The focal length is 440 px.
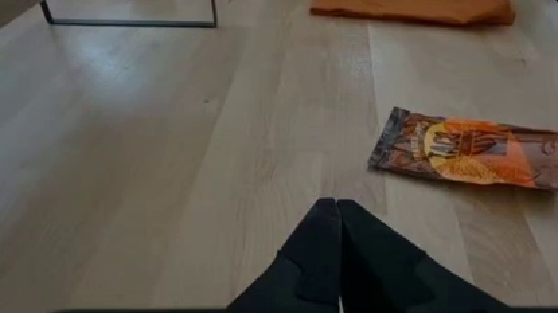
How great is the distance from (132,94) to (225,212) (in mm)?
172

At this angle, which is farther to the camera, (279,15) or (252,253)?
(279,15)

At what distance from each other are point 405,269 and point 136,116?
32.8cm

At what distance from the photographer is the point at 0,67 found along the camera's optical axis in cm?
43.4

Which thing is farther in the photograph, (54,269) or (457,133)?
(457,133)

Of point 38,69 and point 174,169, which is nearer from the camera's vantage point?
point 174,169

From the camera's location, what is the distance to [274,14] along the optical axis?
51.2cm

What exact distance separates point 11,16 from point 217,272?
15.7cm

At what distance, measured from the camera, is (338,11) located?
50.4cm

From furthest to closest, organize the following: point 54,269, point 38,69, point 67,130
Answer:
point 38,69 → point 67,130 → point 54,269

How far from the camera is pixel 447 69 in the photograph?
40.5 centimetres

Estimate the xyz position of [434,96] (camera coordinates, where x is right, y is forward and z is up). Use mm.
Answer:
(136, 371, 53)

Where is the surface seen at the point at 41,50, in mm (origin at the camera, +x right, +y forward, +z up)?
(-249, 463, 111)

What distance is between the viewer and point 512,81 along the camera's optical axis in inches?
15.21

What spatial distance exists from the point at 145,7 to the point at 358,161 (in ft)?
1.219

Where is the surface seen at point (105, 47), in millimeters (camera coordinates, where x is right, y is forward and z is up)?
(-181, 460, 114)

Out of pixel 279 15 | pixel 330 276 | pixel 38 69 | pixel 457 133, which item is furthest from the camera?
pixel 279 15

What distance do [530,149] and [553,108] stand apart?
0.351 ft

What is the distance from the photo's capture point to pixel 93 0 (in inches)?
22.26

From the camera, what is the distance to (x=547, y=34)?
45.6 centimetres

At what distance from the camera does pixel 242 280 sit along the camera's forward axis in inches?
9.40

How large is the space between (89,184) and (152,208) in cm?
5.4

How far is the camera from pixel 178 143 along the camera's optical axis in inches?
13.12
